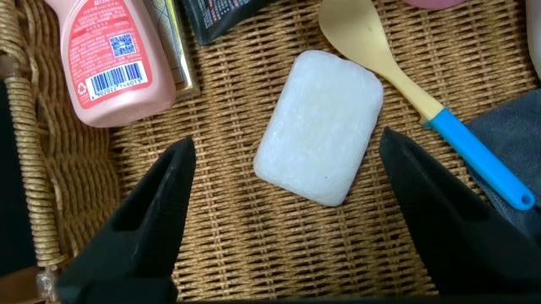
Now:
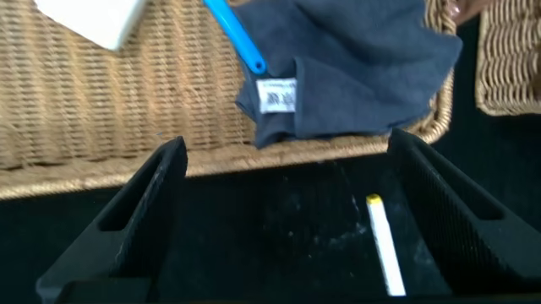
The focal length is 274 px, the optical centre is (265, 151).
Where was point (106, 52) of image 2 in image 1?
[314, 204]
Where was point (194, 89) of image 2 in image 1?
hidden
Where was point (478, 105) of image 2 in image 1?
out of view
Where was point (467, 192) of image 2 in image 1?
on the gripper
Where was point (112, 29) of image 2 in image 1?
[341, 187]
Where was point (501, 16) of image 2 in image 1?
out of view
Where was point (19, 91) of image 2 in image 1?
[223, 262]
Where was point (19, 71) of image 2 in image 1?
[222, 239]
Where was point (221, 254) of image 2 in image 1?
out of view
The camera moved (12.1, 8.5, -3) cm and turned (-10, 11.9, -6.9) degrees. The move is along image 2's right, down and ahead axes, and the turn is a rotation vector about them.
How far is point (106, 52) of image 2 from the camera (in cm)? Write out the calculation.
In image 1: (314, 204)
Lens distortion: small
With the camera's turn undone = (314, 204) rotated by (10, -11.9, 6.9) degrees = (253, 157)
Shift in x = 253 - 106 = 147 px
Pixels from centre = 253 - 265 = -12 px
Depth = (focal length · move right - pixels from centre · move ahead) / shift = (274 · 12.1 - (-12) · (-3)) / 147 = (3315.4 - 36) / 147 = 3279.4 / 147 = 22.3 cm
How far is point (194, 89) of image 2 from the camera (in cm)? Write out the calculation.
In image 1: hidden, so can't triangulate
Estimated depth ≈ 23.5 cm
